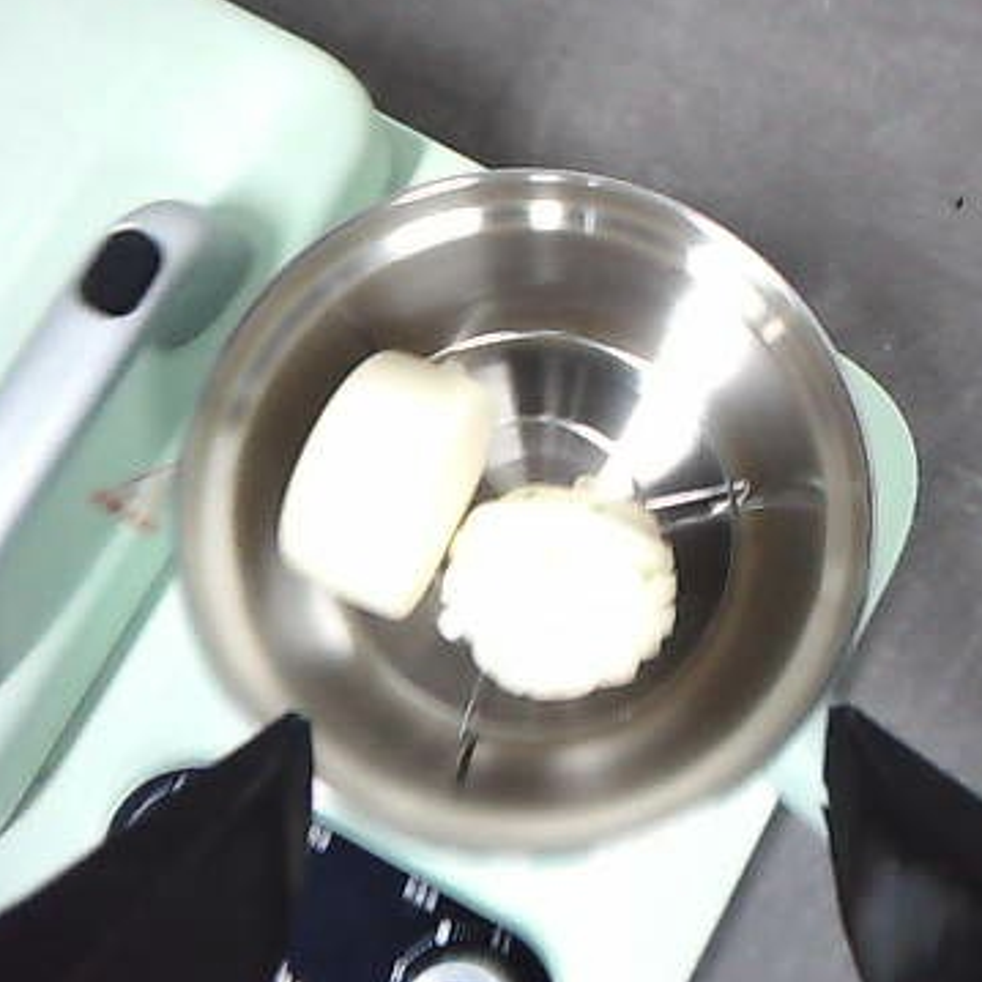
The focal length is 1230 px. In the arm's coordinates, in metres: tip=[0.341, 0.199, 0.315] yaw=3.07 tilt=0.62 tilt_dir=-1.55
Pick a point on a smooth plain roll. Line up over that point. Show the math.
Smooth plain roll: pixel (395, 452)
Where the gripper would land: (606, 760)
Offset right in the picture: about -0.049 m
Offset up in the picture: about 0.069 m
Picture right, in the arm's axes = (cos(yaw), sin(yaw)) = (cos(3.07), sin(3.07)) = (-0.997, 0.072)
Picture up, in the arm's axes = (-sin(yaw), cos(yaw)) = (-0.072, -0.997)
Move = offset right * picture right + offset up * picture up = -0.049 * (-0.997, 0.072) + 0.069 * (-0.072, -0.997) = (0.044, -0.072) m
Goal = tip + move = (0.341, 0.199) + (0.044, -0.072) = (0.385, 0.127) m
Distance to move = sqrt(0.044^2 + (-0.072)^2) = 0.084 m
Lined up already (within 0.02 m)? 0.084 >= 0.02, so no
